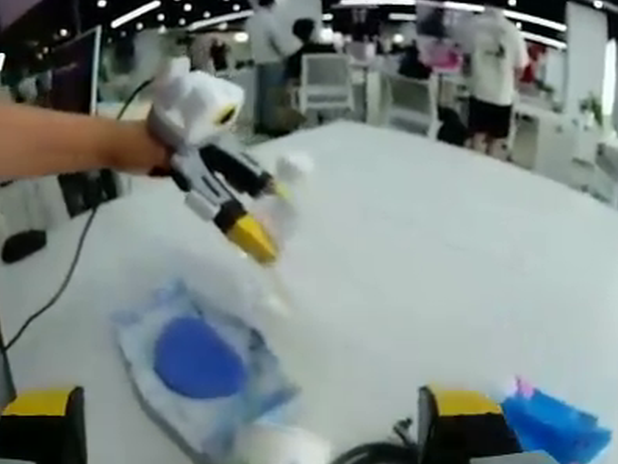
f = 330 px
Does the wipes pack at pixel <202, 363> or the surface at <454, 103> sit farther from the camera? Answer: surface at <454, 103>
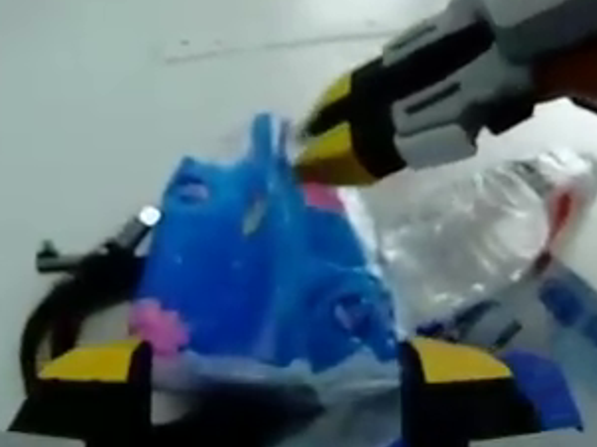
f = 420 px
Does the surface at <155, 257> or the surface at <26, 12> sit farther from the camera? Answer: surface at <26, 12>
